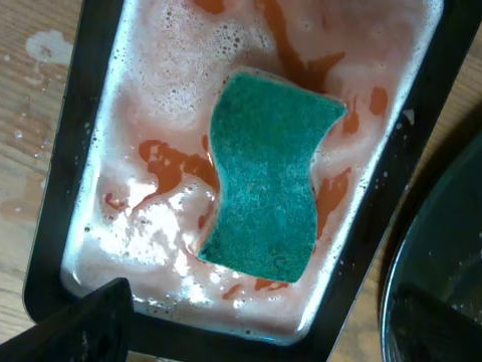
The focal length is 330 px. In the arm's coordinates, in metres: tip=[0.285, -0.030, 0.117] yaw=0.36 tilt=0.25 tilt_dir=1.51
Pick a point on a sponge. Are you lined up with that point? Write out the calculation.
Sponge: at (268, 186)
Where the gripper would land: (243, 206)
Error right in the image ≈ 0.014 m
Error up in the image ≈ 0.011 m
Image right, in the arm's axes = (cos(yaw), sin(yaw)) = (cos(0.36), sin(0.36)) = (0.936, 0.352)
Image up, in the arm's axes = (-sin(yaw), cos(yaw)) = (-0.352, 0.936)
Move = error right × image right + error up × image up = 0.014 × (0.936, 0.352) + 0.011 × (-0.352, 0.936) = (0.009, 0.015) m
New position = tip + move = (0.285, -0.030) + (0.009, 0.015) = (0.294, -0.015) m
Distance to move = √(0.009² + 0.015²) = 0.017 m
Lined up (within 0.02 m)? 0.017 < 0.02, so yes
